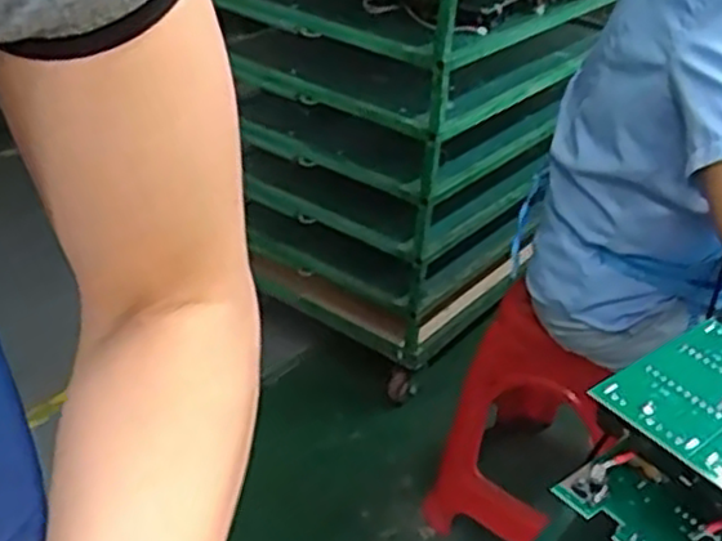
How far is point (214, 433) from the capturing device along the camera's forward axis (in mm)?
322

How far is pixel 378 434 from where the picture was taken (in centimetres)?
164.5

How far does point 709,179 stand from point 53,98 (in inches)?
26.39

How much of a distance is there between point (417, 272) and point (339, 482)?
17.24 inches

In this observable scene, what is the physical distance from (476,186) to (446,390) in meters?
0.440

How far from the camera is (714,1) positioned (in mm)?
805

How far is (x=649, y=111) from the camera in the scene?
90.9cm

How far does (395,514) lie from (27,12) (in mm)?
1391

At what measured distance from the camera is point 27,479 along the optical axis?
535 mm

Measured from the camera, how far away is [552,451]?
165.2 cm

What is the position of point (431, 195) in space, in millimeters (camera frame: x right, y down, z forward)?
(129, -135, 1555)

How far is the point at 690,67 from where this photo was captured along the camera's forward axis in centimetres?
83.1

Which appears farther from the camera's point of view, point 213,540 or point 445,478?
point 445,478

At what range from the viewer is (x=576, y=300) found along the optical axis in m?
1.128

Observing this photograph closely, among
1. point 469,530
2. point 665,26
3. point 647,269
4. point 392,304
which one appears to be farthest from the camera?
point 392,304

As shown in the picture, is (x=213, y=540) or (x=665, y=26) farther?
(x=665, y=26)

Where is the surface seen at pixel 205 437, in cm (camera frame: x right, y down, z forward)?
(-5.8, 6.3, 31.7)

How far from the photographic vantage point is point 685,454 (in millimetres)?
419

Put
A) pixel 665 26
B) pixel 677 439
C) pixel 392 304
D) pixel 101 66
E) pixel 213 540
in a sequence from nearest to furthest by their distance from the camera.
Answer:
1. pixel 101 66
2. pixel 213 540
3. pixel 677 439
4. pixel 665 26
5. pixel 392 304

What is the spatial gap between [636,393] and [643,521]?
0.228 feet

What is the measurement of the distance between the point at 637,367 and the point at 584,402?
0.759 m

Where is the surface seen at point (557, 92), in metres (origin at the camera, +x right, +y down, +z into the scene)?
(0.403, -0.363, 1.755)

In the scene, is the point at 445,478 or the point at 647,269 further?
the point at 445,478
